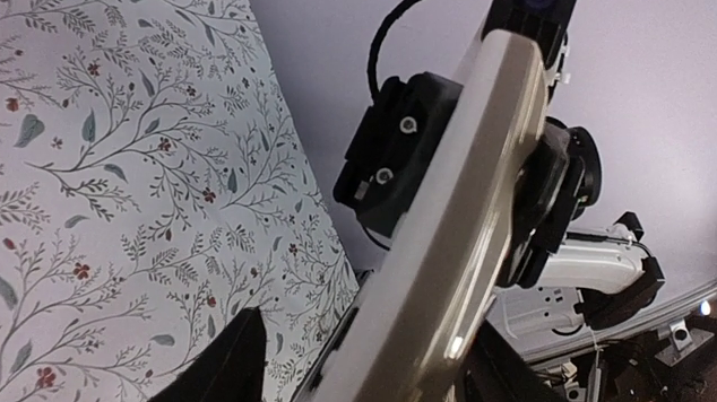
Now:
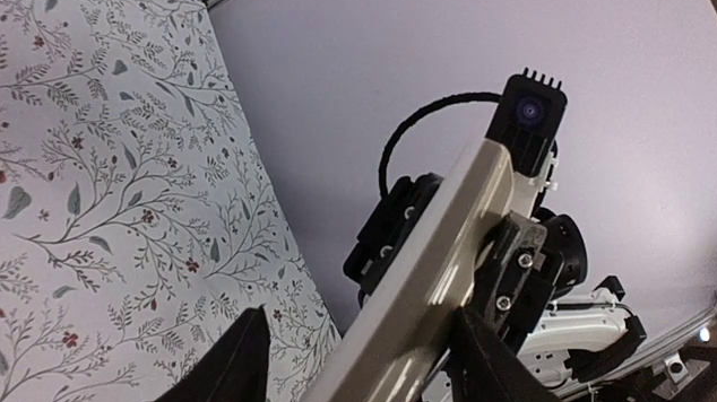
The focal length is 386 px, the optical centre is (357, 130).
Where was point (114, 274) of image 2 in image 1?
[129, 203]
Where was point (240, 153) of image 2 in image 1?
[260, 83]
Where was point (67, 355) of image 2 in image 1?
[78, 287]
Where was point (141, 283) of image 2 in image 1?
[157, 213]
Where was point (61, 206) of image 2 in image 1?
[75, 133]
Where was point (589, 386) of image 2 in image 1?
[595, 343]
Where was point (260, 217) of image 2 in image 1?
[279, 149]
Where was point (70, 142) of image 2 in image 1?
[86, 69]
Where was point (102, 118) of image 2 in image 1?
[119, 44]
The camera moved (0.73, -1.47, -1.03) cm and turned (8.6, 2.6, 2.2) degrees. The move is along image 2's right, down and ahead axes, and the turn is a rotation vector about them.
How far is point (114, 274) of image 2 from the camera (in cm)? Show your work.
Same point in image 1: (129, 203)
Lens distortion: too large to triangulate
Estimated depth ≈ 28.4 cm
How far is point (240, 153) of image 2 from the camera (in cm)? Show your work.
Same point in image 1: (260, 83)
Lens distortion: small
Corrected for the turn = (260, 83) rotated by (-8.6, -2.6, -2.2) degrees = (241, 145)
Parallax in y = 145 − 153 = -8 px, too small to triangulate
Estimated depth ≈ 60.2 cm
